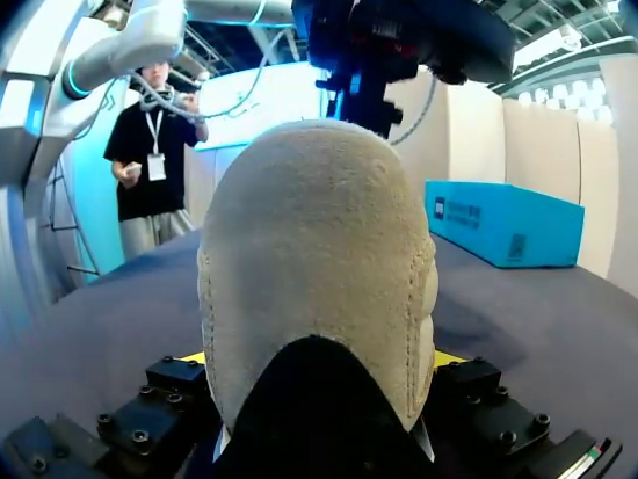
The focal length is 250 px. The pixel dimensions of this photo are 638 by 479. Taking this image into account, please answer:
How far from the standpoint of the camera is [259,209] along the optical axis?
6.2 centimetres

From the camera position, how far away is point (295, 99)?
4.995ft

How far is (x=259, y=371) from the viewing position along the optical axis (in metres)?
0.057

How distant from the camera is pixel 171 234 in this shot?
40.69 inches

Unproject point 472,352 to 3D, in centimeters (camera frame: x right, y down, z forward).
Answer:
(11.7, 8.3, 14.4)

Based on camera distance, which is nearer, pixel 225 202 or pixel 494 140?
pixel 225 202

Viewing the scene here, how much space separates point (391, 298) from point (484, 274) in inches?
13.34

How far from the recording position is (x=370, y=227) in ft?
0.198

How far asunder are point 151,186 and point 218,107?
112.3 cm

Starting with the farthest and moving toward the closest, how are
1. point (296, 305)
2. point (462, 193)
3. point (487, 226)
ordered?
point (462, 193) > point (487, 226) > point (296, 305)

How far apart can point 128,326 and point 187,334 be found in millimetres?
68

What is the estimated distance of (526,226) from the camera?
0.308 meters

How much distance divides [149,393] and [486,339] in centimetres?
22.6

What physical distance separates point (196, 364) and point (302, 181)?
0.082 m

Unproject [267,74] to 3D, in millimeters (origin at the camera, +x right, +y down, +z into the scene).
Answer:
(-388, -1241, 1502)

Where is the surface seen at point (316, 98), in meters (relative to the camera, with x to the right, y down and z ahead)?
(-0.025, -0.986, 1.496)

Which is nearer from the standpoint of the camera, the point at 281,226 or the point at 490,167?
the point at 281,226

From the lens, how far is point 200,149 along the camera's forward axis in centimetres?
177.3

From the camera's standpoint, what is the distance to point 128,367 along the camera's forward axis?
11.6 cm

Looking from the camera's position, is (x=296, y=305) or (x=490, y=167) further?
(x=490, y=167)

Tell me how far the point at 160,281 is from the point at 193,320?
0.124m

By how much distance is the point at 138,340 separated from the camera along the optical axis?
14.8cm

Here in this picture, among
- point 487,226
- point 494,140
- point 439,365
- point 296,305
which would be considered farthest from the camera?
point 494,140
